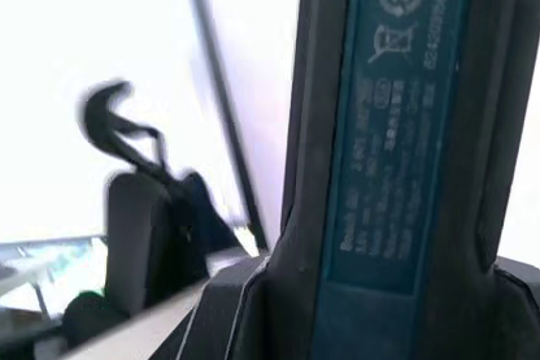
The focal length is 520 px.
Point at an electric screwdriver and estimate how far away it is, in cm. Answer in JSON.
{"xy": [419, 29], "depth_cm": 6.3}
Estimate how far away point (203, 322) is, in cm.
7.0
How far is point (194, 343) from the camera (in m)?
0.066
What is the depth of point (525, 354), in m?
0.071
